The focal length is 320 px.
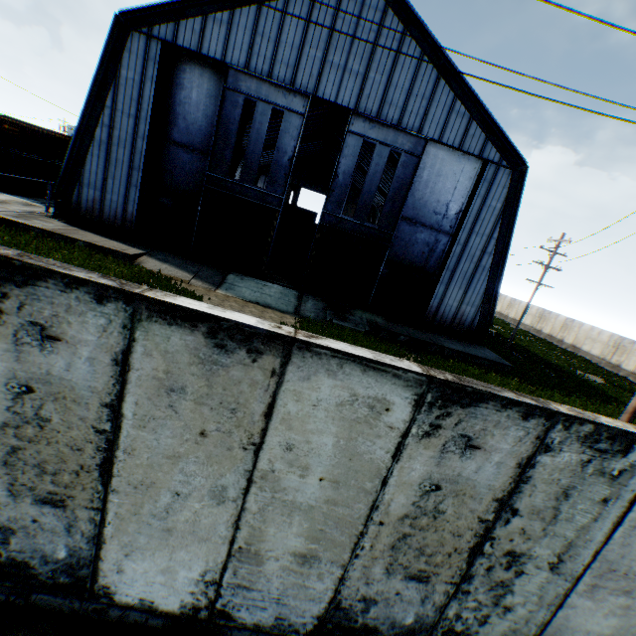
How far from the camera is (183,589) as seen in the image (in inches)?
130

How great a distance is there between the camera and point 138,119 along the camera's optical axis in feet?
57.4

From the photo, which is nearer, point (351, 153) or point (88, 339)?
point (88, 339)

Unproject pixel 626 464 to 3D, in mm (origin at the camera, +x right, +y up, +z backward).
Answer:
(2922, -1388, -3012)

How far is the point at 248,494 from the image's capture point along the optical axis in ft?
9.81

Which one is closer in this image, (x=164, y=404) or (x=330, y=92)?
(x=164, y=404)

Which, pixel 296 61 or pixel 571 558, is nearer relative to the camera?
pixel 571 558

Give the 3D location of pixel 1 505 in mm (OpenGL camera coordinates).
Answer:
(-2935, -1737, -2949)

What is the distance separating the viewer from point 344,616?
348 cm

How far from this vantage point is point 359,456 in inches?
114

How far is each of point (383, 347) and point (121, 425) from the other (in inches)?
525

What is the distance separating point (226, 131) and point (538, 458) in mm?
20054

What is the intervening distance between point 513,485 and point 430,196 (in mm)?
18896

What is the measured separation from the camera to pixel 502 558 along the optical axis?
331 centimetres

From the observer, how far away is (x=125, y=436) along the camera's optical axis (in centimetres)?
278

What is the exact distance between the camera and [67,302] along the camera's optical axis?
2.44 m

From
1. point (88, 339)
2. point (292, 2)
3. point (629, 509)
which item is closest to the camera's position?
point (88, 339)

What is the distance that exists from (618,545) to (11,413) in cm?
595

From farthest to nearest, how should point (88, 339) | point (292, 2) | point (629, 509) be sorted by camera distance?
point (292, 2) > point (629, 509) > point (88, 339)

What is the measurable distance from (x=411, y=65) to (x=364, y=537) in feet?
70.8

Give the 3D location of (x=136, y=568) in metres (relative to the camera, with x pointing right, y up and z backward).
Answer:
(-1.83, -2.53, -3.21)

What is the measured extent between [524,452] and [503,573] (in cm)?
152

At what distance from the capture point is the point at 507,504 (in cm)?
311
